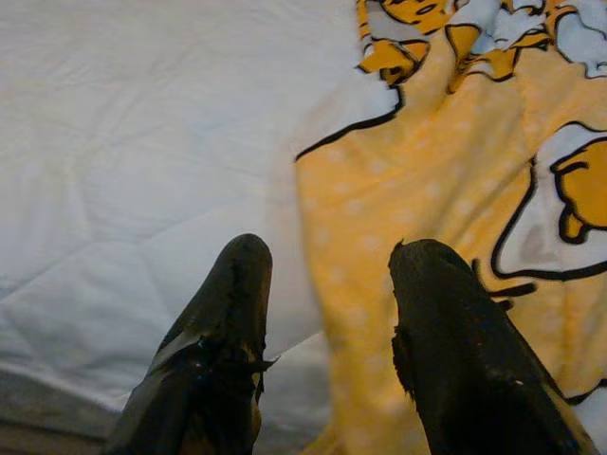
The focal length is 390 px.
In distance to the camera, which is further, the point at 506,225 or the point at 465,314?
the point at 506,225

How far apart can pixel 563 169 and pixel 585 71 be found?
19.9 cm

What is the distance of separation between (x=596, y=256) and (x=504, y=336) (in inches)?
9.07

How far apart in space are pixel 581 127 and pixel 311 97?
245 mm

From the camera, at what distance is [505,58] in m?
0.40

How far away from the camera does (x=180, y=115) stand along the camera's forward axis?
0.37m

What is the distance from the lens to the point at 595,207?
0.26 m

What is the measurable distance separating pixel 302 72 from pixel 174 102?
147mm

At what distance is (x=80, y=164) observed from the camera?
12.71 inches

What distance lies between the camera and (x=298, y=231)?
0.945 ft

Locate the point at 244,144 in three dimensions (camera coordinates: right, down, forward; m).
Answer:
(-0.054, -0.071, 0.347)

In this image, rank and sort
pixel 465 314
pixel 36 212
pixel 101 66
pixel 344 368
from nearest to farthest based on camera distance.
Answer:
pixel 465 314
pixel 344 368
pixel 36 212
pixel 101 66

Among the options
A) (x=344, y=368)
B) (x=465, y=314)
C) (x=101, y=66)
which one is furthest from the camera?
(x=101, y=66)

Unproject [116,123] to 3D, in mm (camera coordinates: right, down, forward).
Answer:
(-177, -94, 361)

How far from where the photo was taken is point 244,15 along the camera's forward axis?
54.2cm

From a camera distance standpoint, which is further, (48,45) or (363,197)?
(48,45)

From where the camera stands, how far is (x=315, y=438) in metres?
0.29

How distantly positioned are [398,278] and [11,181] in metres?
0.34

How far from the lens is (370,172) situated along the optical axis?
0.858ft

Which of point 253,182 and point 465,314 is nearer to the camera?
point 465,314

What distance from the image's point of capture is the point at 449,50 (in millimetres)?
354

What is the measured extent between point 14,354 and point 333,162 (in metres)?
0.27

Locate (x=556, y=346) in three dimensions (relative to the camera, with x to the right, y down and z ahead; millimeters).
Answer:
(144, 70, 218)
